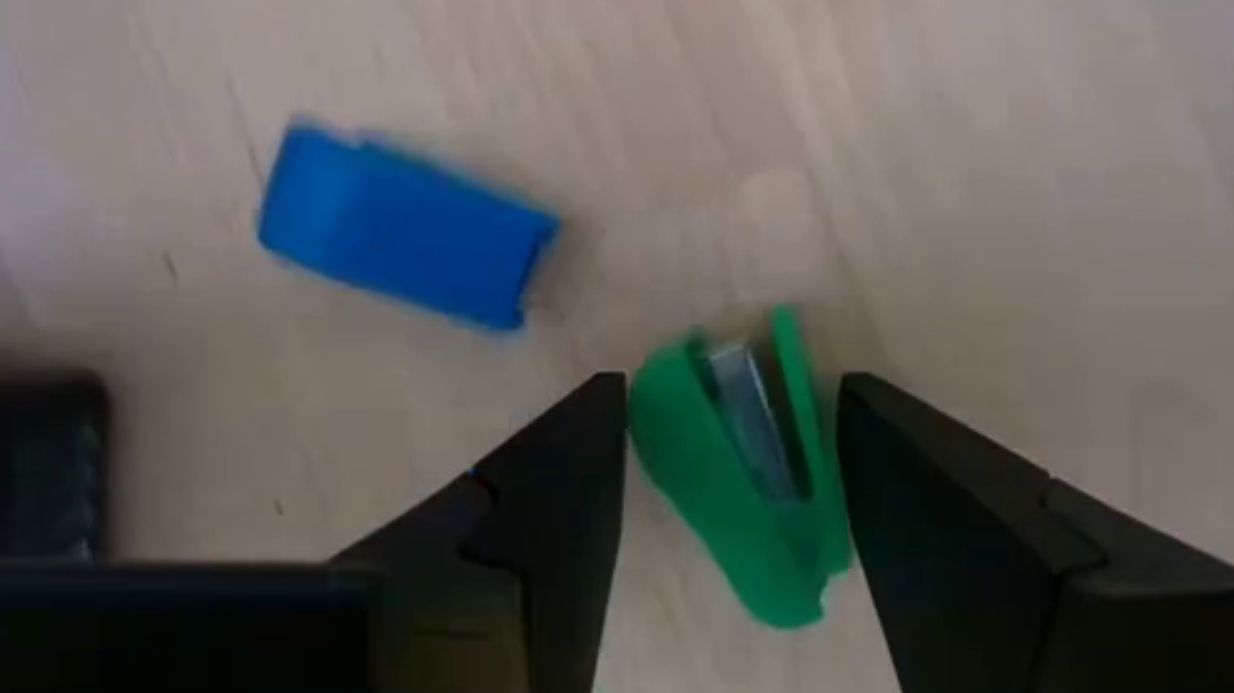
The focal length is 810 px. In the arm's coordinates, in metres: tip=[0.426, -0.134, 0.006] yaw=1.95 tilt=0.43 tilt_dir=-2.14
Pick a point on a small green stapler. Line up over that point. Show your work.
Small green stapler: pixel (739, 484)
Where the gripper would land: (732, 406)
Error right in the picture: about 0.001 m
Error up in the picture: about -0.010 m
Picture right, in the arm's axes = (cos(yaw), sin(yaw)) = (cos(1.95), sin(1.95)) = (-0.370, 0.929)
Picture up, in the arm's axes = (-sin(yaw), cos(yaw)) = (-0.929, -0.370)
Move = error right * picture right + error up * picture up = 0.001 * (-0.370, 0.929) + (-0.010) * (-0.929, -0.370) = (0.009, 0.005) m
Target = tip + move = (0.426, -0.134) + (0.009, 0.005) = (0.435, -0.129) m
Distance to move = sqrt(0.009^2 + 0.005^2) = 0.010 m
Lined up before moving (within 0.02 m)? 0.010 < 0.02, so yes
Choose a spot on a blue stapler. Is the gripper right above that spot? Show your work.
Blue stapler: pixel (405, 228)
Where the gripper would land: (732, 406)
Error right in the picture: about -0.043 m
Error up in the picture: about 0.025 m
Picture right, in the arm's axes = (cos(yaw), sin(yaw)) = (cos(1.95), sin(1.95)) = (-0.370, 0.929)
Picture up, in the arm's axes = (-sin(yaw), cos(yaw)) = (-0.929, -0.370)
Move = error right * picture right + error up * picture up = -0.043 * (-0.370, 0.929) + 0.025 * (-0.929, -0.370) = (-0.007, -0.049) m
Target = tip + move = (0.426, -0.134) + (-0.007, -0.049) = (0.419, -0.183) m
Distance to move = sqrt((-0.007)^2 + (-0.049)^2) = 0.049 m
Lined up (within 0.02 m)? 0.049 >= 0.02, so no
